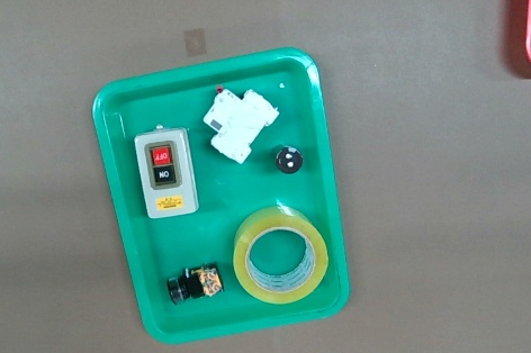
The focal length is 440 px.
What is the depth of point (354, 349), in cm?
58.7
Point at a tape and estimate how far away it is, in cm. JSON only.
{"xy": [287, 288], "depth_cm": 52.5}
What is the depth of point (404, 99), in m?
0.521
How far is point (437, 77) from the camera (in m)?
0.515
